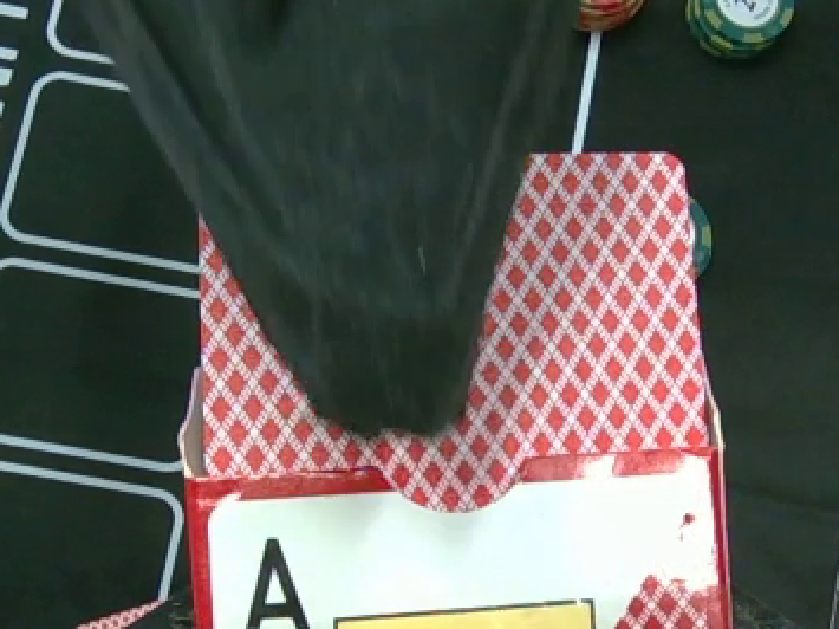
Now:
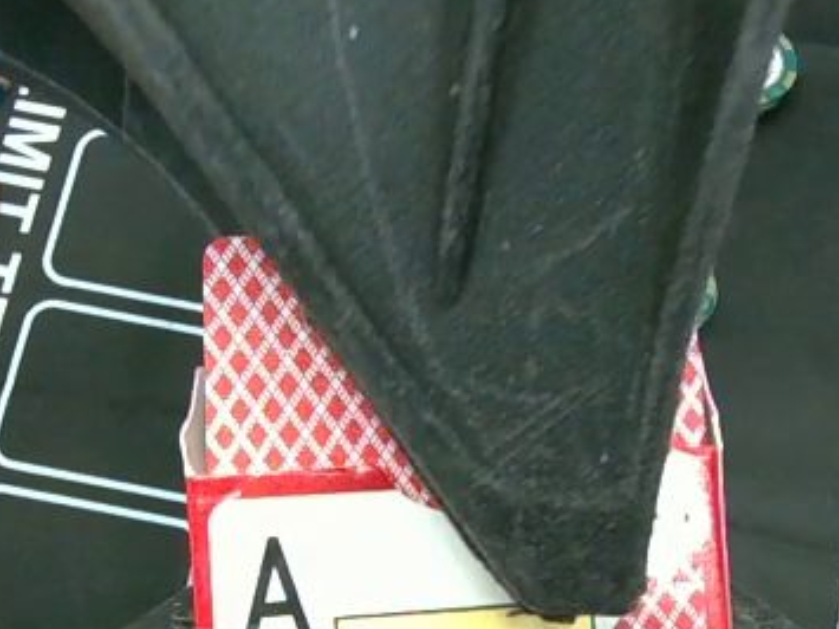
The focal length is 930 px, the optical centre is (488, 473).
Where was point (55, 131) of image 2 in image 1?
[7, 74]
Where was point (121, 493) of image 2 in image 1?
[91, 462]
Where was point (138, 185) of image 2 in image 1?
[99, 133]
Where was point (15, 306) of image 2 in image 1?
out of view
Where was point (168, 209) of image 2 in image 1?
[133, 159]
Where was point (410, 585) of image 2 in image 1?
moved
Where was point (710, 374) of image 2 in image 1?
[705, 329]
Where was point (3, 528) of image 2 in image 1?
out of view
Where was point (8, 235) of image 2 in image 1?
out of view
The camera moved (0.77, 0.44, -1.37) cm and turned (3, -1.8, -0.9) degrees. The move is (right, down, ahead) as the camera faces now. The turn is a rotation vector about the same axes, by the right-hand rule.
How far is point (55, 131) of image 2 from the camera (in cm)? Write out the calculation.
Match in image 1: (7, 74)
Lens distortion: small
Without the rotation = (7, 74) rotated by (-3, 1.8, 0.9) degrees = (59, 129)
Parallax in x = 59 - 55 = 4 px, too small to triangulate
Estimated depth ~ 39.3 cm
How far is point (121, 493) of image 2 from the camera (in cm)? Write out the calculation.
Match in image 1: (91, 462)
Lens distortion: small
Without the rotation = (91, 462) rotated by (-3, 1.8, 0.9) degrees = (125, 505)
Parallax in y = 505 - 493 = 12 px
Pixels from centre = 505 - 473 = 32 px
Depth = (focal length * move down - pixels from centre * move ahead) / parallax = (930 * 0.44 - 32 * (-1.37)) / 12 = (409.2 - (-43.84)) / 12 = 453.04 / 12 = 37.8 cm
